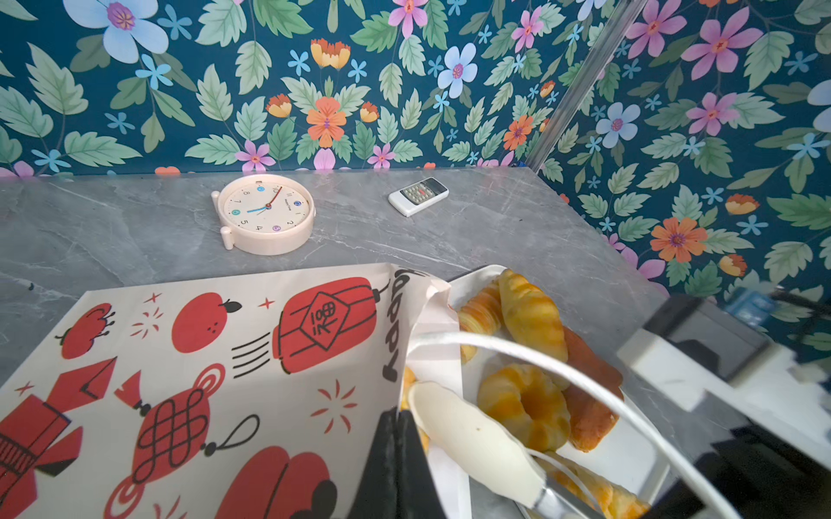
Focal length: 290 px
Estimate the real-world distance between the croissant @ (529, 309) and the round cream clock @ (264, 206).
37.3 cm.

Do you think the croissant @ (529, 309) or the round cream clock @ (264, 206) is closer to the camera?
The croissant.

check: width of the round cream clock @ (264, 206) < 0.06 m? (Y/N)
N.

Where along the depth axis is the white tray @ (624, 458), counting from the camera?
33.6 cm.

